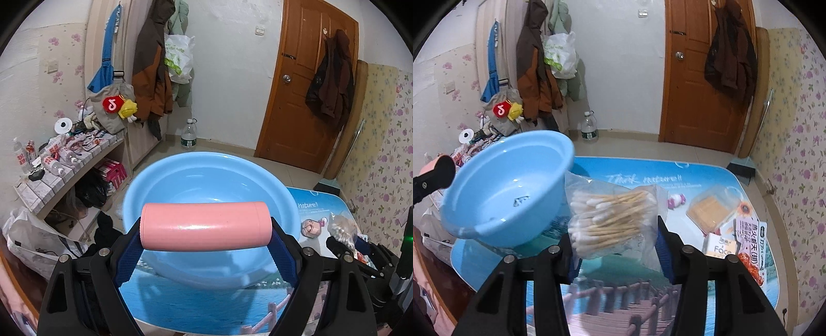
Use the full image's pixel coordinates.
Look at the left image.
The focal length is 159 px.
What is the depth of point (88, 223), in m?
0.73
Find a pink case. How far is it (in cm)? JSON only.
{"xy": [310, 227], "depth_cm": 27.2}
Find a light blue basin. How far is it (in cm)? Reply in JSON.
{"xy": [206, 173], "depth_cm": 32.2}
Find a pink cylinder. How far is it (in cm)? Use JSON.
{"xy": [205, 226], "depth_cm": 9.4}
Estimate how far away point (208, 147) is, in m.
1.71
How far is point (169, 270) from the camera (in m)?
0.13
